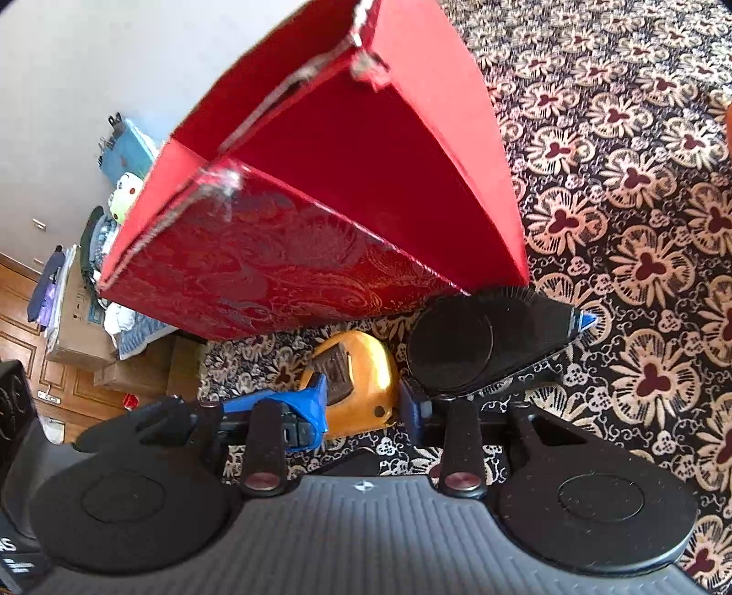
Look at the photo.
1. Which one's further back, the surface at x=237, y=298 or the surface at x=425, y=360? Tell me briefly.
It's the surface at x=237, y=298.
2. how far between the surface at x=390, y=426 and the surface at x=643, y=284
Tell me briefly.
Around 0.137 metres, point to point.
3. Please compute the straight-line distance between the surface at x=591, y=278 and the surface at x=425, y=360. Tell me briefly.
Estimated: 0.084 metres.
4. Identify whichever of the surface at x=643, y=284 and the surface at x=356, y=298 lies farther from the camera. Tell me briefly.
The surface at x=356, y=298, I'd say.
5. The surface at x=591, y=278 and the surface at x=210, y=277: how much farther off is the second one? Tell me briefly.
That's about 0.029 metres.
